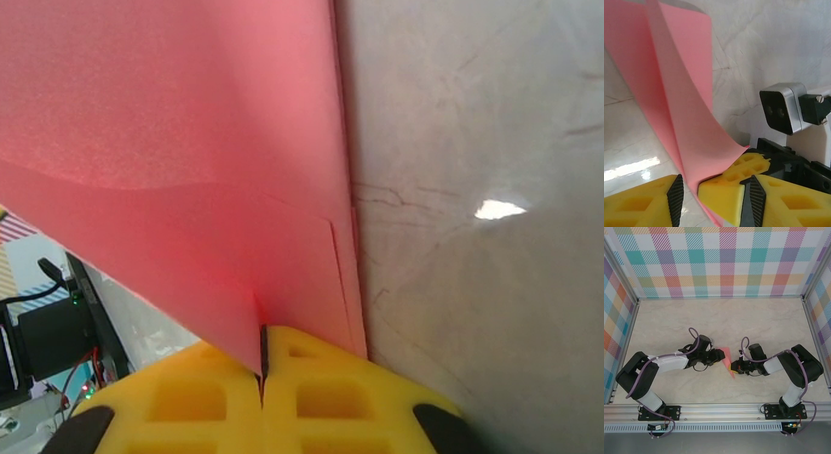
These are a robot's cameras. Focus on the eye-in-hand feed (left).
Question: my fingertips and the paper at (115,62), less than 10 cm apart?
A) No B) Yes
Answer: B

